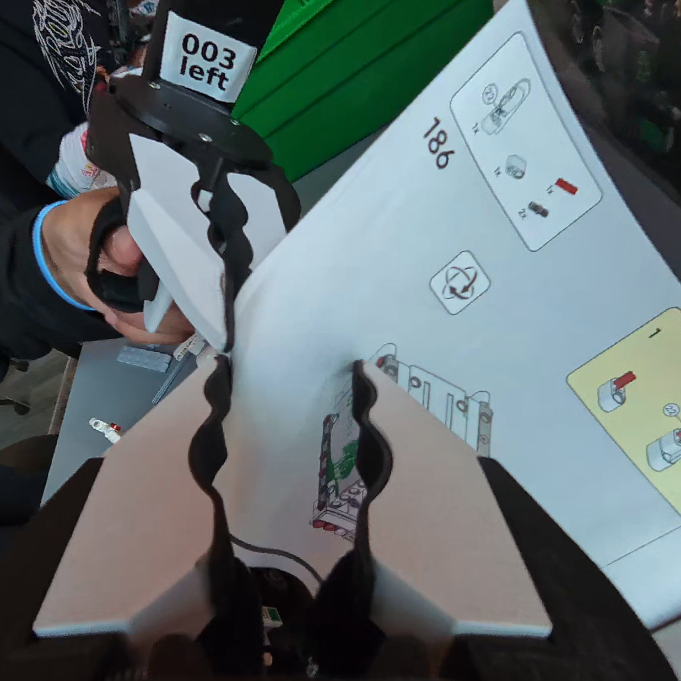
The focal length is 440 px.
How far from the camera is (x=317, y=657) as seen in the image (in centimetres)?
17.4

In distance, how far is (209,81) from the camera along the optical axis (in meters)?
0.230

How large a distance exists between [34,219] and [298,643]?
0.967 ft

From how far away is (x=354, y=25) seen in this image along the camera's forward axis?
35.3cm

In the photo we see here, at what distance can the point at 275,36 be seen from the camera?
53.3 cm

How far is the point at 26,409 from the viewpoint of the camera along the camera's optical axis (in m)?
2.018

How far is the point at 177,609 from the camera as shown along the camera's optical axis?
0.193ft

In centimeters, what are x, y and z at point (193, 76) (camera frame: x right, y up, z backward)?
(-7.2, 12.0, -22.6)

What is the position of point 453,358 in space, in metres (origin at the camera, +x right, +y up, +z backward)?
(0.035, -0.008, -0.148)

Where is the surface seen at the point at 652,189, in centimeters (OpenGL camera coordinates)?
(15.6, 7.1, -25.9)

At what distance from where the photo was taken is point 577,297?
14.9cm

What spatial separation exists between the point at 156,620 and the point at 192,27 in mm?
232

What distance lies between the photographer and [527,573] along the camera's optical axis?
0.222 ft

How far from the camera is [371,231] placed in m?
0.136

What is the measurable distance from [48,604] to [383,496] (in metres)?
0.057
